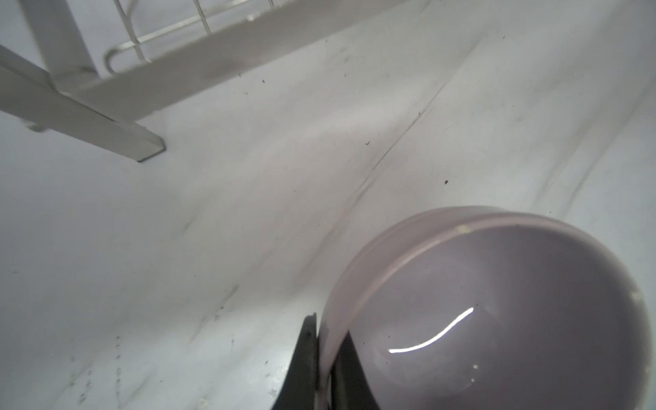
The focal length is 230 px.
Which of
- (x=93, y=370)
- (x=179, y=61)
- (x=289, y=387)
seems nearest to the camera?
(x=289, y=387)

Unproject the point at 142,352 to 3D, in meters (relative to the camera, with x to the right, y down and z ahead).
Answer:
(-0.120, 0.094, 0.151)

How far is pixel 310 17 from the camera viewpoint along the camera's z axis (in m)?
0.122

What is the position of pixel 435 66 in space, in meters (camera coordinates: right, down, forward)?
(0.086, -0.096, 0.178)

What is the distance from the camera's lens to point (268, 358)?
0.511 ft

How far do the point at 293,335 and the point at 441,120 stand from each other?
18.2 cm

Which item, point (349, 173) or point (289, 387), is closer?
point (289, 387)

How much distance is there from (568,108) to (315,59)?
0.663ft

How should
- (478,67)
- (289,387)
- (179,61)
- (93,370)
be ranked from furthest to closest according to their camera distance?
(478,67) → (93,370) → (179,61) → (289,387)

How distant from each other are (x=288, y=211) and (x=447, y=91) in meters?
0.148

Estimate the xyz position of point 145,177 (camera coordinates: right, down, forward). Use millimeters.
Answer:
(-125, -15, 160)

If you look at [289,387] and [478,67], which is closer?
[289,387]

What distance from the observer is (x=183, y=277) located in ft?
0.514

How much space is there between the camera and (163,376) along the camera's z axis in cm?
15.1

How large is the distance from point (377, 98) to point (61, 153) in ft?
0.740

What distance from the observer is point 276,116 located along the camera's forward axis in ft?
0.550

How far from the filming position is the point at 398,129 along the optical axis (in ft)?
0.565

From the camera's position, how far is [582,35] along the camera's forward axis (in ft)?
0.613

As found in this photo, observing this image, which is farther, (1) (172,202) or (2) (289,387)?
(1) (172,202)

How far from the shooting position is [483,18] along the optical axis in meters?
0.183

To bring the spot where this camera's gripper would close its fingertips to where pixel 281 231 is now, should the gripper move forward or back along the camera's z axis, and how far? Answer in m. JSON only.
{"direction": "forward", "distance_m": 0.068}

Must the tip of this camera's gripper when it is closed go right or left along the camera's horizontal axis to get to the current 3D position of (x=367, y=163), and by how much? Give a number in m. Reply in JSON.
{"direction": "right", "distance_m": 0.032}

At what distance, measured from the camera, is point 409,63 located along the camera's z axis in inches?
6.95

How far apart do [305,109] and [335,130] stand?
2.6 centimetres

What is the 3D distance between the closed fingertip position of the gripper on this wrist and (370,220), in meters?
0.088

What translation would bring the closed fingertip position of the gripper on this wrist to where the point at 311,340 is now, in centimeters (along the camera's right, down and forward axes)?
(-0.4, -0.6, -1.6)

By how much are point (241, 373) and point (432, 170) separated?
188mm
